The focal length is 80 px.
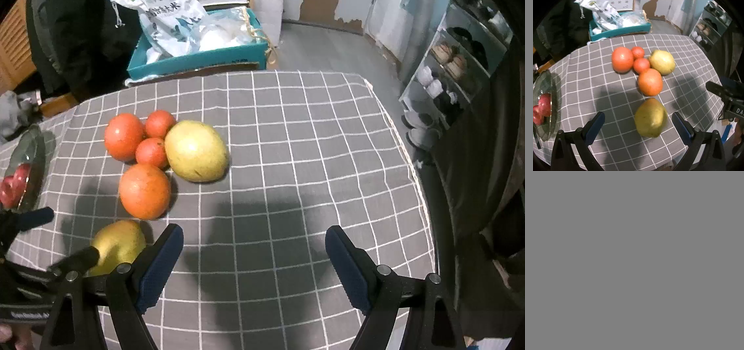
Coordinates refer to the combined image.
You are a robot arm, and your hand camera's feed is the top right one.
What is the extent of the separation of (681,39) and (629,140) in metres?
0.454

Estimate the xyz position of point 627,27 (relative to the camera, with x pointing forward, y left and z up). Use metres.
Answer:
(0.330, 0.054, 0.317)

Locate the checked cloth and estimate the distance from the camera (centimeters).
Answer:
(579, 81), 17.9 centimeters

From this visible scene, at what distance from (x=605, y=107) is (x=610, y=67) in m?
0.112

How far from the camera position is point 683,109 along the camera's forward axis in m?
0.194

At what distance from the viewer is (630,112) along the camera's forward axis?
0.599ft

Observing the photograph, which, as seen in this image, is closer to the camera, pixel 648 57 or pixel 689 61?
pixel 648 57

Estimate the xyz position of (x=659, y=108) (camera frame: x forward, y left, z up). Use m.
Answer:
(0.138, -0.037, -0.035)

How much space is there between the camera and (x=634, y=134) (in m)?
0.160

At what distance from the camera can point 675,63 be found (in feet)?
0.850

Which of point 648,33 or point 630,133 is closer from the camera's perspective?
point 630,133

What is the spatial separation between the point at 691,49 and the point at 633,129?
0.409 meters

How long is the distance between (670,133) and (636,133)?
80 millimetres

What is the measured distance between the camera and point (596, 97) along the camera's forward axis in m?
0.179

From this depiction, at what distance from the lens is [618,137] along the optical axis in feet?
0.499

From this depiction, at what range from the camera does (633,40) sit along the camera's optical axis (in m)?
0.247

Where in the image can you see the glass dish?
(553, 126)

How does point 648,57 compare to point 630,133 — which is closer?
point 630,133

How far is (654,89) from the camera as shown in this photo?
16.4 cm
